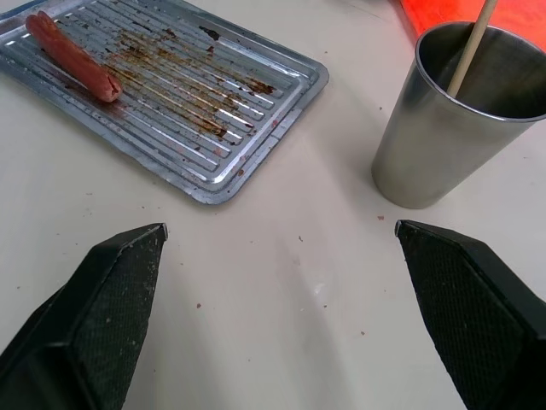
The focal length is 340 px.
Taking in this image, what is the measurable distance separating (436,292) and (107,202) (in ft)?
0.560

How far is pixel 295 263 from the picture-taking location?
0.182 metres

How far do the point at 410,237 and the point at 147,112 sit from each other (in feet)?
0.614

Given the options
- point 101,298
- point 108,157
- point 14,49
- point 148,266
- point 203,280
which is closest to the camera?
point 101,298

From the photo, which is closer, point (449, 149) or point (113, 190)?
point (449, 149)

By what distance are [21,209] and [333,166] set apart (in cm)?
18.1

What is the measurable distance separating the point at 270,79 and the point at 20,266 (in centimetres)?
19.2

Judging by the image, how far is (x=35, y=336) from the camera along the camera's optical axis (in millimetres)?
55

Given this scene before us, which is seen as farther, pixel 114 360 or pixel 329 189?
pixel 329 189

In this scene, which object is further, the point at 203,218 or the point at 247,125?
the point at 247,125

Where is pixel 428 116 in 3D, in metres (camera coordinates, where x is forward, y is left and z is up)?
(0.151, -0.073, 0.040)

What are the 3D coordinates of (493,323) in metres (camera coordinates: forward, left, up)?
(0.062, -0.042, -0.022)

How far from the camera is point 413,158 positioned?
0.567 ft

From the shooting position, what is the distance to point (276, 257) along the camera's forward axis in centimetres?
18.2

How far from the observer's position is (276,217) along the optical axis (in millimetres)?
194

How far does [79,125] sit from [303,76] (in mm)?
156

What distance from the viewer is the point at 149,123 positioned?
0.216 m

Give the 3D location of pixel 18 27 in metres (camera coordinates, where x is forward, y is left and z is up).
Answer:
(0.246, 0.183, 0.131)

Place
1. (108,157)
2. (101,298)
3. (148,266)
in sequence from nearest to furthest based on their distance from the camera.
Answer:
(101,298), (148,266), (108,157)

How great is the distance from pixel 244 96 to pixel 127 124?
0.079 metres

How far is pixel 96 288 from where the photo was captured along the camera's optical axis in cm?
6.3

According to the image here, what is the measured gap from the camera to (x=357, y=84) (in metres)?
0.251

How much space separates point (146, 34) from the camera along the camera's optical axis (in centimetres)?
26.0
